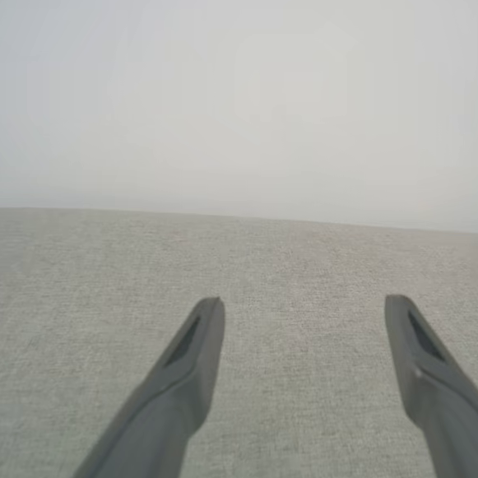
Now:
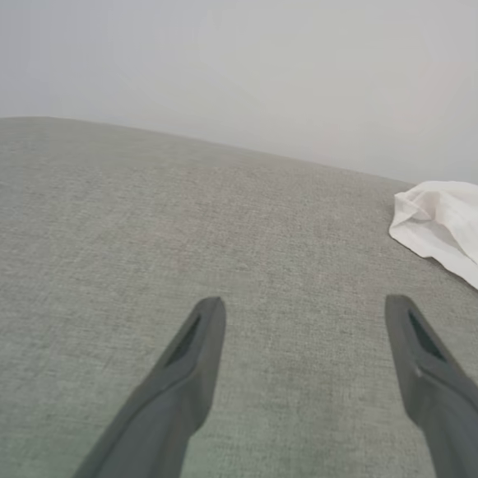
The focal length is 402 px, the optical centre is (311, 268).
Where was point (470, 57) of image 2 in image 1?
[353, 100]
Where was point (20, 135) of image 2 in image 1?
out of view
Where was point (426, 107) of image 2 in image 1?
[323, 147]
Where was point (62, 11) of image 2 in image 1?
out of view
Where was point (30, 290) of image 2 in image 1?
out of view
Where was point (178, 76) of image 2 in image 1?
[81, 148]
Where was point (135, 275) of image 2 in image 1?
[71, 375]
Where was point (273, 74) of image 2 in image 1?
[176, 135]
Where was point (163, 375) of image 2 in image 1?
on the gripper
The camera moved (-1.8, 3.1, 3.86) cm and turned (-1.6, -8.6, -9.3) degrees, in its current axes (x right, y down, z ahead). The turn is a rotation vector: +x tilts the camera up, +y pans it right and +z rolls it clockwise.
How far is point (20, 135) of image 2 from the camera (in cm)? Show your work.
In image 1: out of view, so can't triangulate
Depth by eye ≈ 31.8 cm
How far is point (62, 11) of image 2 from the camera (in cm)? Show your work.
In image 1: out of view, so can't triangulate
Depth by eye ≈ 43.1 cm
